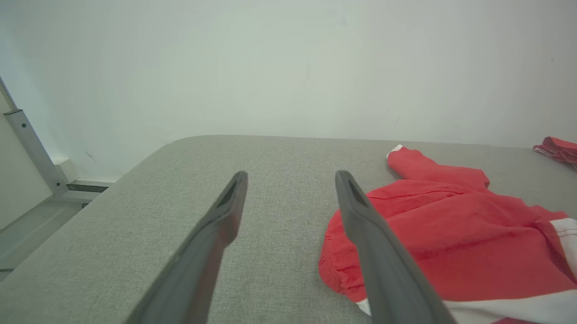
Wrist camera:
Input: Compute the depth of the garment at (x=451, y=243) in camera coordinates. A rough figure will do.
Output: As far as I can tell, the garment at (x=451, y=243) is 20 centimetres from the camera.
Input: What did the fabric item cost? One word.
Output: Unknown
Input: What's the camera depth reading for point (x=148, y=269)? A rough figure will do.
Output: Point (x=148, y=269) has a depth from the camera of 22 centimetres.
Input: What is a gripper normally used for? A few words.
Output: Grasping and moving objects
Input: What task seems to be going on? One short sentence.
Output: A gripper seems to be handling or folding red and white clothing on a grey surface.
